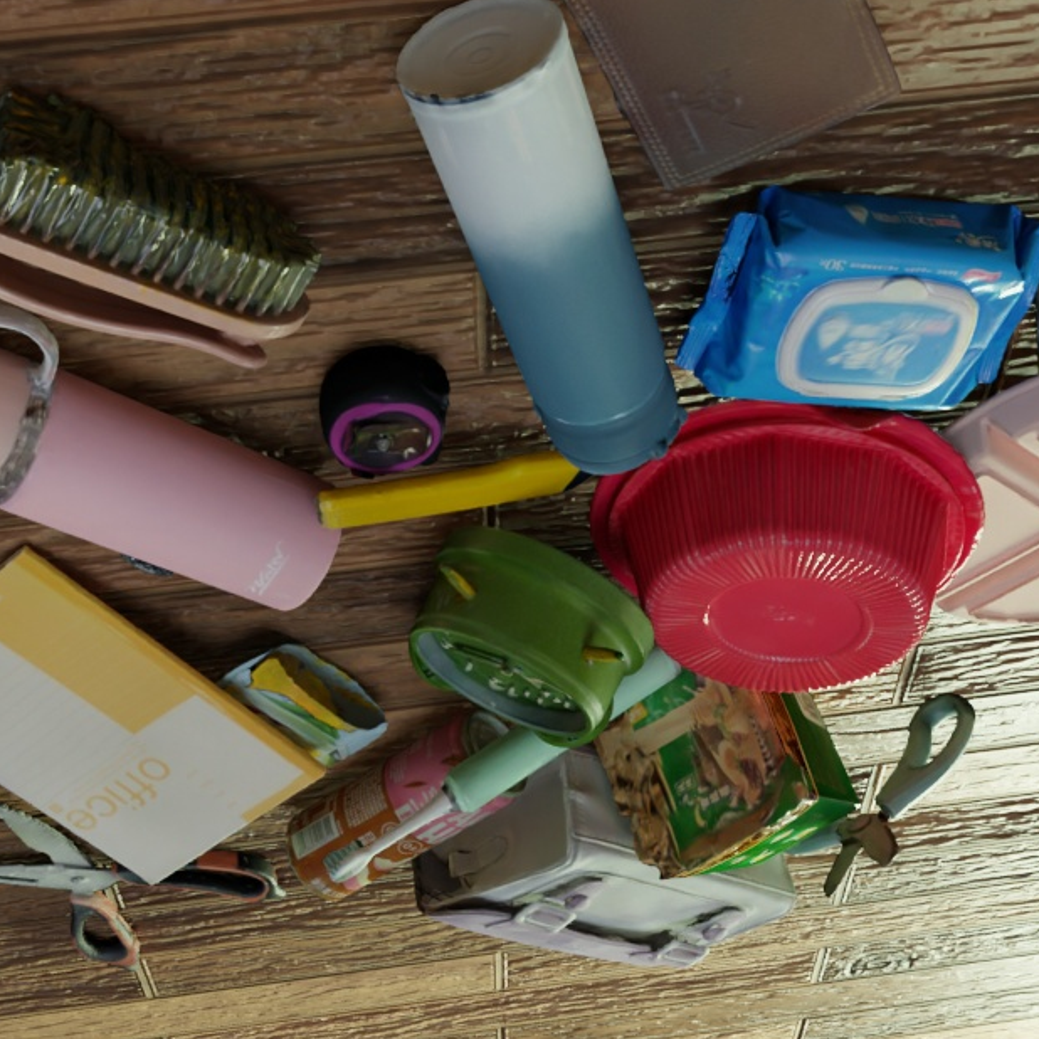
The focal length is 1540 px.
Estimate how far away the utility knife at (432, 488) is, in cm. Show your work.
Edges: (319, 514), (577, 468)
Actual size across the line of sight ≈ 12.1 cm
Size in the image = √((577 − 319)² + (514 − 468)²) = 262 px
Distance = focal length × actual size ÷ size in the image = 1540 × 12.1 ÷ 262 = 71.1 cm
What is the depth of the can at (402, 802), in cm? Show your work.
Edges: (288, 849), (501, 725)
Actual size across the line of sight ≈ 14.5 cm
Size in the image = √((501 − 288)² + (849 − 725)²) = 246 px
Distance = focal length × actual size ÷ size in the image = 1540 × 14.5 ÷ 246 = 90.8 cm
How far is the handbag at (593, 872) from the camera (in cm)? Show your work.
Edges: (450, 838), (787, 913)
Actual size across the line of sight ≈ 21.4 cm
Size in the image = √((787 − 450)² + (913 − 838)²) = 345 px
Distance = focal length × actual size ÷ size in the image = 1540 × 21.4 ÷ 345 = 95.5 cm
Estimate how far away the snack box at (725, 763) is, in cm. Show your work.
Edges: (618, 808), (821, 722)
Actual size across the line of sight ≈ 12.7 cm
Size in the image = √((821 − 618)² + (808 − 722)²) = 220 px
Distance = focal length × actual size ÷ size in the image = 1540 × 12.7 ÷ 220 = 88.9 cm
